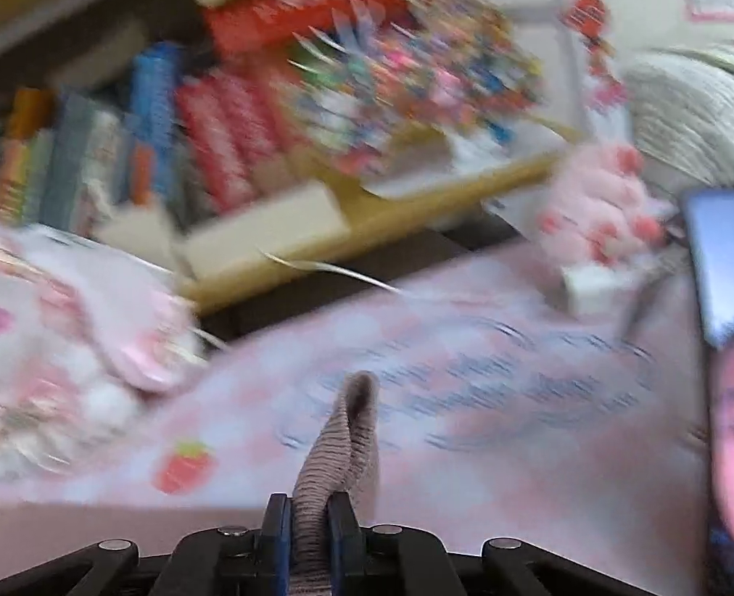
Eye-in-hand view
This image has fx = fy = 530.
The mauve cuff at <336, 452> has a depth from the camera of 14.7 cm.
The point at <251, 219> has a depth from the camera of 41.1 cm.
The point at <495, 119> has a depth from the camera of 43.6 cm.
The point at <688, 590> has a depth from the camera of 16.0 cm.
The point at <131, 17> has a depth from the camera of 42.1 cm.
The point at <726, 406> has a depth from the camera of 16.6 cm.
